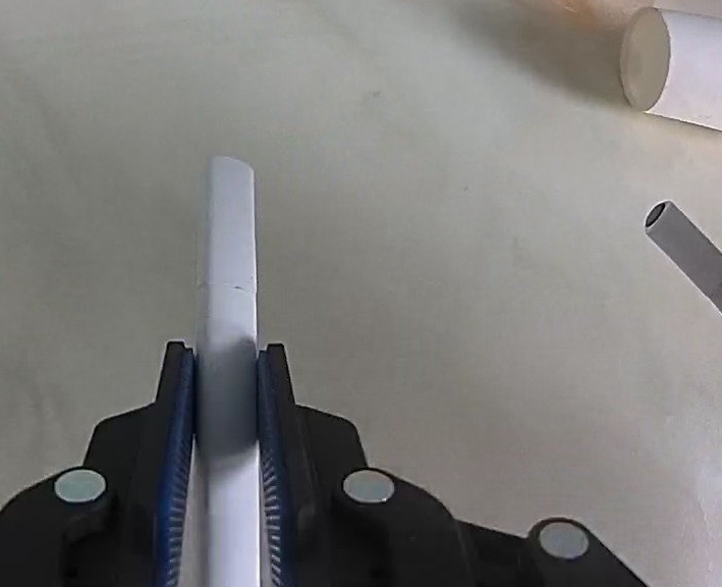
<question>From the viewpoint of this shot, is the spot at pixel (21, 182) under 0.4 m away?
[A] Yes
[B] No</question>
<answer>[A] Yes</answer>
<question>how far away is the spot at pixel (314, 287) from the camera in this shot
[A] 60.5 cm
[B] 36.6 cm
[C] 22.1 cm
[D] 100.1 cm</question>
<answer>[C] 22.1 cm</answer>
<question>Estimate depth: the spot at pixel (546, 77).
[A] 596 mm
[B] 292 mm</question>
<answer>[B] 292 mm</answer>
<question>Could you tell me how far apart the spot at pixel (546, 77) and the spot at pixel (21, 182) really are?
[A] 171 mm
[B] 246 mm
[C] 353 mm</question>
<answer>[B] 246 mm</answer>
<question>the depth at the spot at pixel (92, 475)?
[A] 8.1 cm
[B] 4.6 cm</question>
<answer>[A] 8.1 cm</answer>
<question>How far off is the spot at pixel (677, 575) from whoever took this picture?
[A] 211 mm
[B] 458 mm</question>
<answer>[A] 211 mm</answer>
